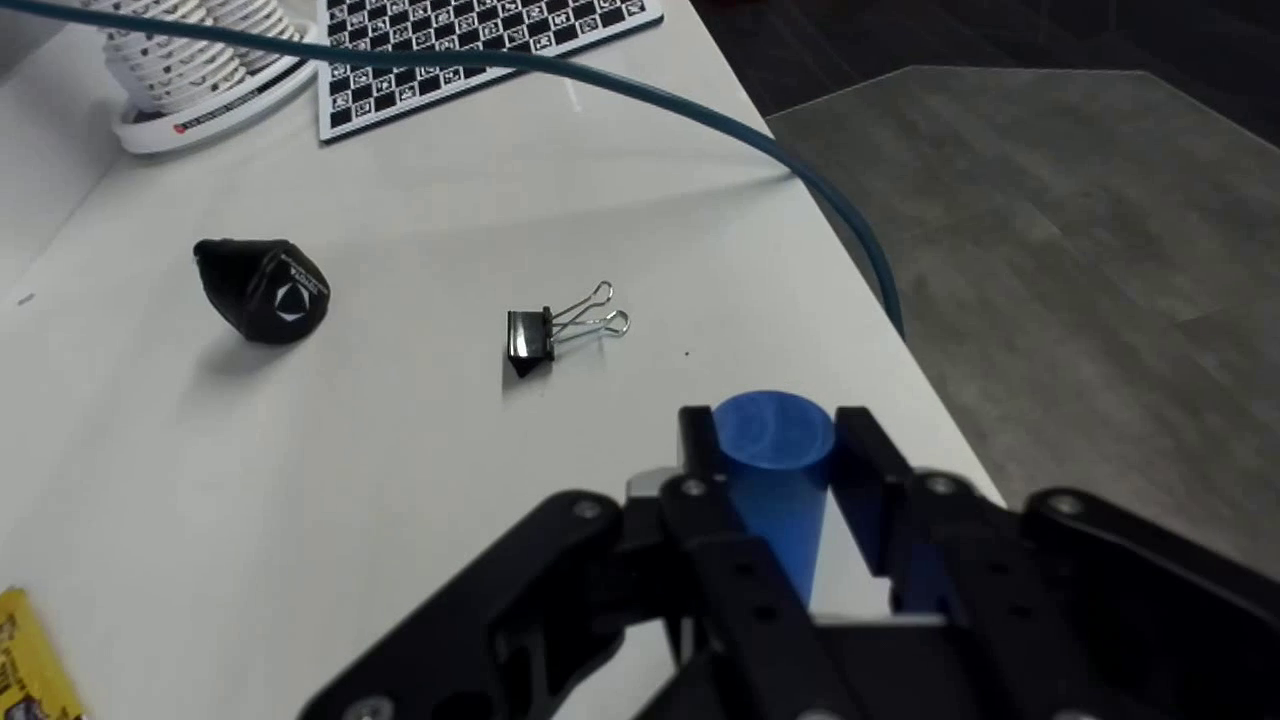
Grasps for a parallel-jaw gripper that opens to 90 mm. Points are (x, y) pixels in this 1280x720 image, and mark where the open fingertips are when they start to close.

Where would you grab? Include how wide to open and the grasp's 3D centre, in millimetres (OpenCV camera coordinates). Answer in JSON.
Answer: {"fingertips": [[486, 409], [579, 289]], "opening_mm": 82, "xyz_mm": [-52, -9, 350]}

